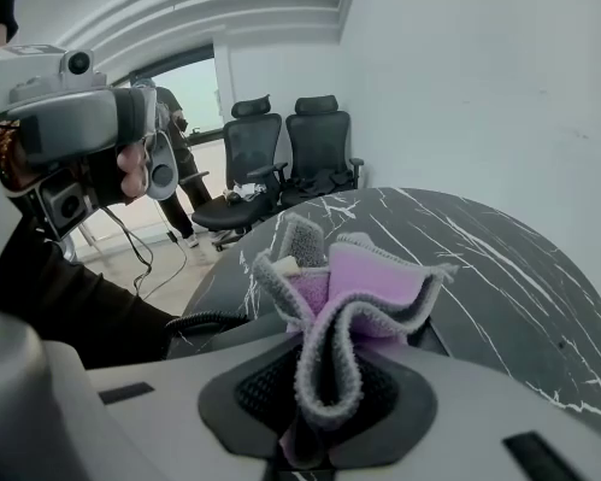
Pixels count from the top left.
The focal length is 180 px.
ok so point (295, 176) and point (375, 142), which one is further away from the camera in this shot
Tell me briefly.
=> Point (295, 176) is further.
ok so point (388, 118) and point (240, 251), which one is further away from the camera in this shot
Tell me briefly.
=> Point (388, 118) is further.
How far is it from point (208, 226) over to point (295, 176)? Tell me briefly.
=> Straight line: 77.6 cm.
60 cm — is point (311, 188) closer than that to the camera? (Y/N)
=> N
